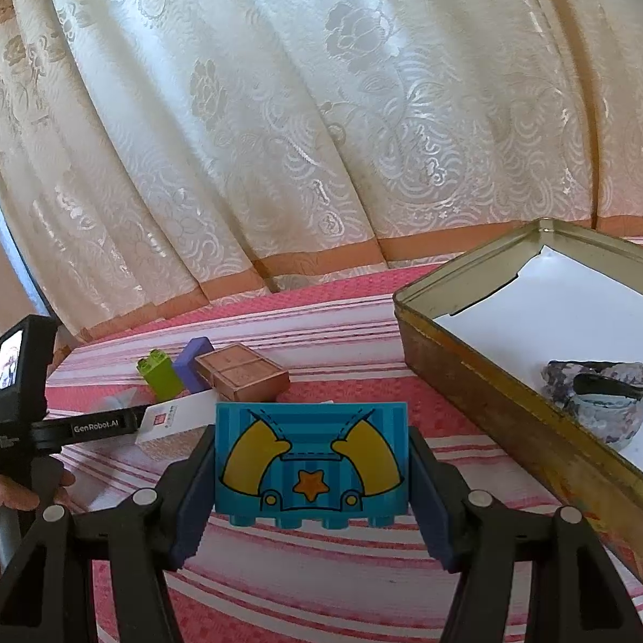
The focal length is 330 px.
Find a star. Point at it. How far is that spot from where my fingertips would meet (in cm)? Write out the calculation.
Where the fingertips would meet: pixel (312, 437), depth ≈ 12.9 cm
Star: pixel (312, 486), depth ≈ 9.3 cm
Ahead = object depth - fingertip depth = 9.3 - 12.9 = -3.6 cm
Right of the fingertips ≈ -0.1 cm
Down from the fingertips ≈ 0.6 cm
Total distance = sqrt(ahead^2 + right^2 + down^2) = sqrt((-3.6)^2 + (-0.1)^2 + 0.6^2) = 3.7 cm
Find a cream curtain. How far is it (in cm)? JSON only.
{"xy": [307, 135], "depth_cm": 28.1}
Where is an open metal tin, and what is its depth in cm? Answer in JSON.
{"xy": [469, 362], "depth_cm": 15.0}
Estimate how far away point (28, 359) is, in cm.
17.6
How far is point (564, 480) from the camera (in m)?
0.106
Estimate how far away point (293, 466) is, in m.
0.095
